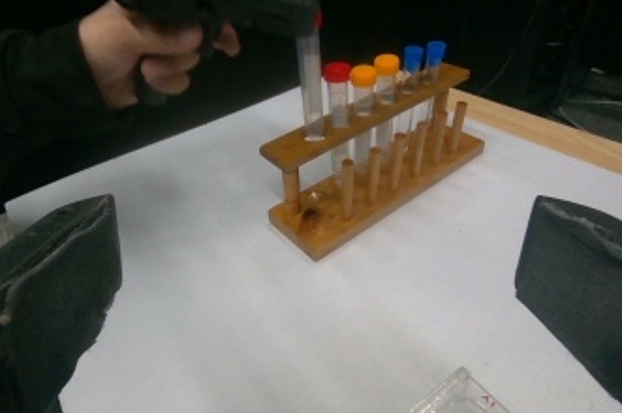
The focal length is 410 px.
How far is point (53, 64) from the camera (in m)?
0.28
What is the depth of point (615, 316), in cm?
6.7
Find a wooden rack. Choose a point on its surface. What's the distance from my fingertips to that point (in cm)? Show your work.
Where the fingertips would meet: pixel (307, 211), depth ~ 11.2 cm
Wooden rack: pixel (324, 213), depth ~ 36.4 cm
Forward = object depth - fingertip depth = 36.4 - 11.2 = 25.2 cm
Right of the fingertips ~ 3.4 cm
Down from the fingertips ~ 1.7 cm
Straight-line distance = sqrt(forward**2 + right**2 + down**2) = sqrt(25.2**2 + 3.4**2 + 1.7**2) = 25.5 cm
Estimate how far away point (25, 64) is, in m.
0.27
